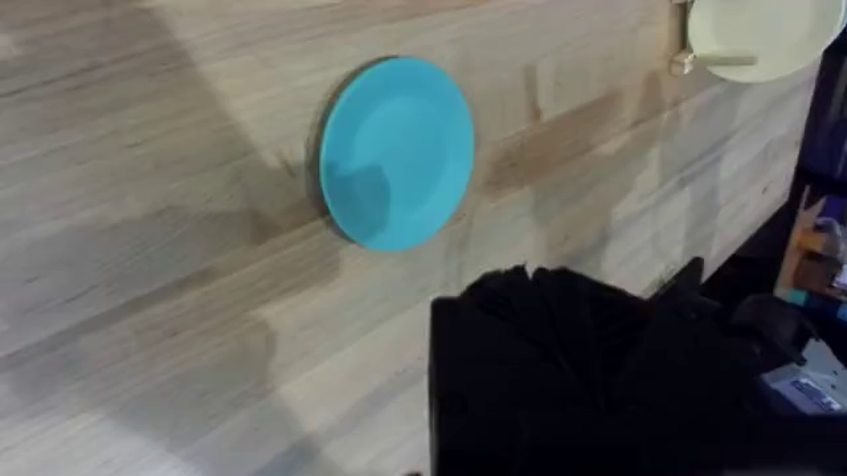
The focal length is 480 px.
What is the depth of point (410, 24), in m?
0.28
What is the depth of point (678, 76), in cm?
49.9
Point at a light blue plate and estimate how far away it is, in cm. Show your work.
Location: (399, 132)
Opposite edges: (397, 58), (397, 249)
Span in the image = 249 − 58 = 191 px
Real span ≈ 11.3 cm
Depth = focal length × real span ÷ span in the image = 480 × 11.3 ÷ 191 = 28.4 cm
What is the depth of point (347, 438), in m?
0.34
